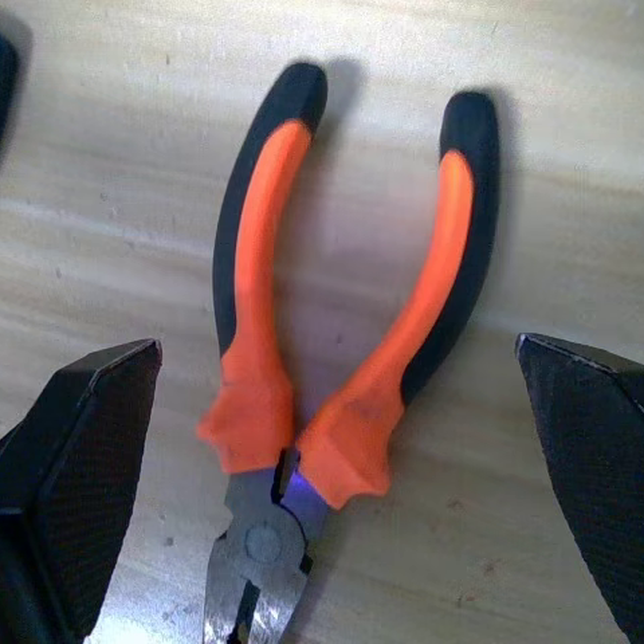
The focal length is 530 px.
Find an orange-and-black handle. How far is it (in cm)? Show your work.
Pixel: (246, 425)
Opposite edges: (241, 471), (279, 77)
Size in pixels = sqrt((279 - 241)^2 + (471 - 77)^2) = 396 px
Actual size: about 9.1 cm
Distance = focal length * actual size / size in pixels = 530 * 9.1 / 396 = 12.2 cm
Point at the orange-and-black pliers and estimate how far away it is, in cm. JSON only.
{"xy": [260, 562], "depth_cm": 11.6}
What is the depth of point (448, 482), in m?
0.118
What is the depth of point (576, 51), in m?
0.122
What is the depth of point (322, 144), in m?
0.132
